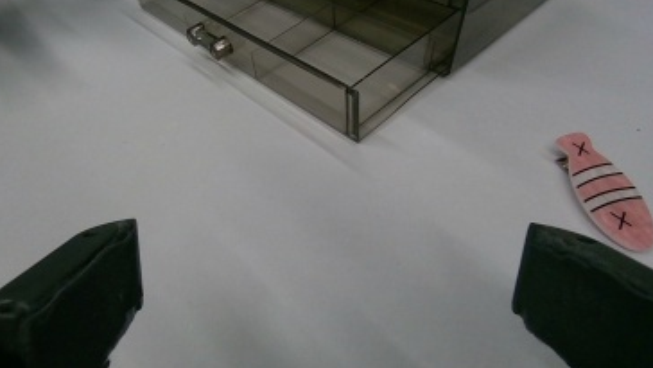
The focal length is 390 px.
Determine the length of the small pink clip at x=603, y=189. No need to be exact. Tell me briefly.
Best guess, 0.06 m.
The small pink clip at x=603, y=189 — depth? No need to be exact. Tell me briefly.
I'd estimate 0.16 m.
